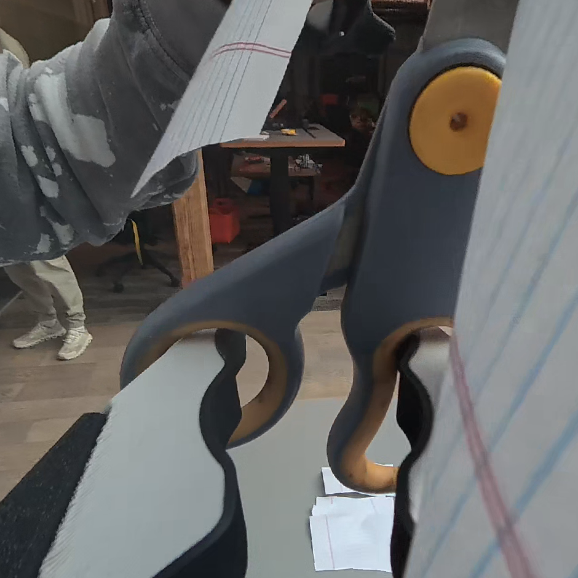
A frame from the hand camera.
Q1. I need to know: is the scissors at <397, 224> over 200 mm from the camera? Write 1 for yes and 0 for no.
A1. 0

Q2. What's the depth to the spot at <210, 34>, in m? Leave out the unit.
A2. 0.291

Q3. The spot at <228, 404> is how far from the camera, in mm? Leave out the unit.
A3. 102

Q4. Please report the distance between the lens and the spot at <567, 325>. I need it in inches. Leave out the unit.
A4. 1.8

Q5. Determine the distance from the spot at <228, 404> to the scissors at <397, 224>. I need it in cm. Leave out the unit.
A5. 5.0

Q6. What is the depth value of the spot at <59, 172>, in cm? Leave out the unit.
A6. 38.1

